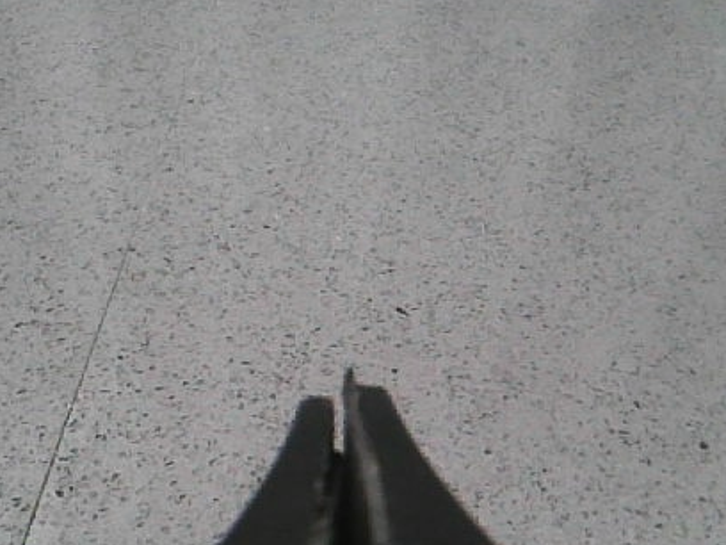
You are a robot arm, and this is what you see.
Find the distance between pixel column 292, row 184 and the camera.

Looks like 43.3cm.

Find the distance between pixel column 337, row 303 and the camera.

Looks like 37.6cm.

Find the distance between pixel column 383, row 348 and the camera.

Looks like 36.0cm.

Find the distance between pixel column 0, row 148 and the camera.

Looks like 43.1cm.

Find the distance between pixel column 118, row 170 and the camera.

Looks like 42.8cm.

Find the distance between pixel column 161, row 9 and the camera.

Looks like 55.4cm.

